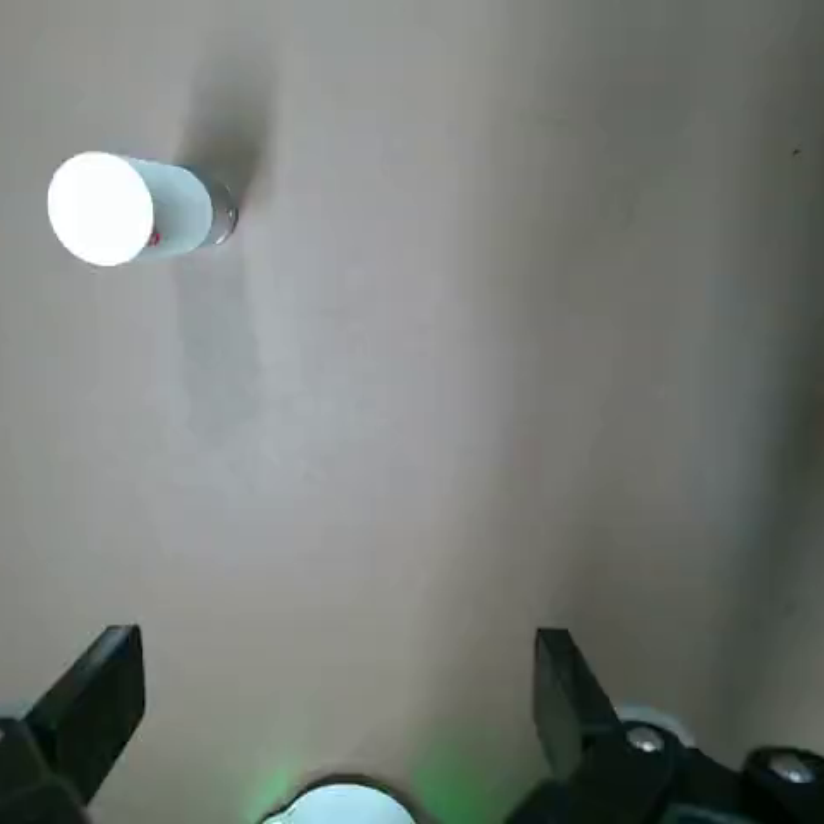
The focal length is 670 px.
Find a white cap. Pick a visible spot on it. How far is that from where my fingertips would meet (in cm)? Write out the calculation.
Where the fingertips would meet: pixel (343, 637), depth ≈ 15.6 cm
White cap: pixel (98, 198), depth ≈ 35.8 cm
Forward = object depth - fingertip depth = 35.8 - 15.6 = 20.2 cm
Right of the fingertips ≈ -14.3 cm
Down from the fingertips ≈ -17.1 cm
Straight-line distance = √(forward² + right² + down²) = √(20.2² + (-14.3)² + (-17.1)²) = 30.1 cm
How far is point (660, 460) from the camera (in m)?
0.574
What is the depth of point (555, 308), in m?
0.539
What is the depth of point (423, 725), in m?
0.669
